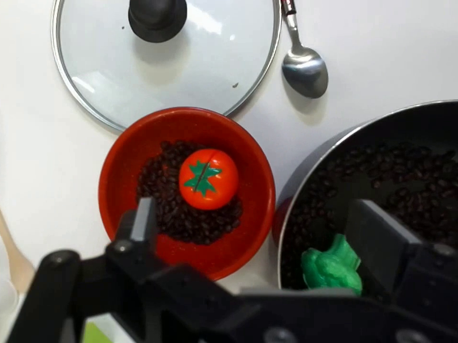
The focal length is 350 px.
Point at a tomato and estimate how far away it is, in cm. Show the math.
Position in the image: (219, 188)
Edges: (208, 148), (208, 210)
Size in the image = 210 - 148 = 62 px
Actual size ≈ 5.8 cm
Distance from the camera = focal length × actual size / size in the image = 350 × 5.8 / 62 = 32.7 cm
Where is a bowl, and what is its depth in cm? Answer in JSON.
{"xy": [119, 181], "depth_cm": 35.4}
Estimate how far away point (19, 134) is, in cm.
40.9
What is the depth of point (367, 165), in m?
0.35
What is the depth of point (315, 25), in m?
0.36
